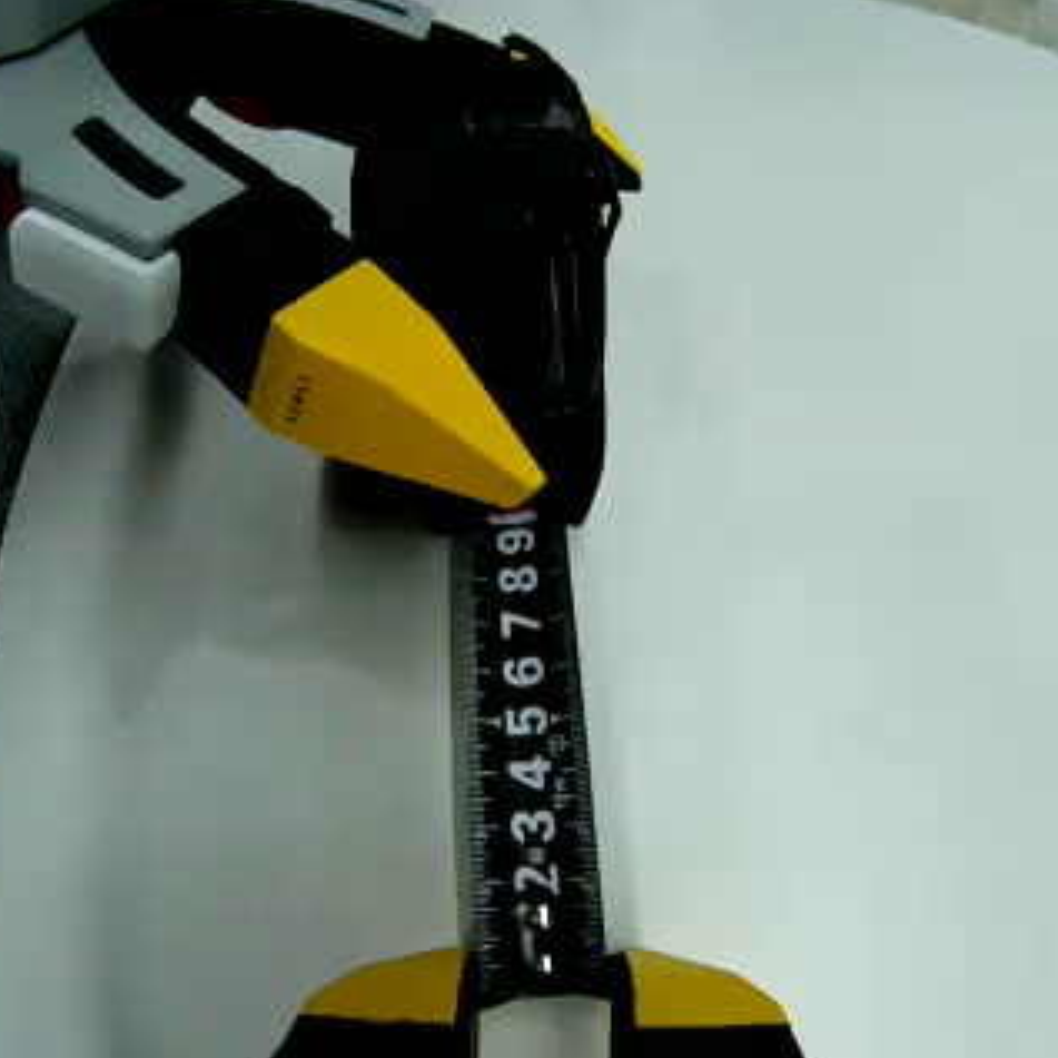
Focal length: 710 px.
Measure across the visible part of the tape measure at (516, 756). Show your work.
Actual size ≈ 2.2 cm
Opposite edges: (459, 761), (586, 751)
Size in the image = √((586 - 459)² + (761 - 751)²) = 127 px
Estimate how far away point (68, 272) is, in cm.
8.3
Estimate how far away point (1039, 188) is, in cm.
21.5
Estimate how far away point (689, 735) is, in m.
0.142
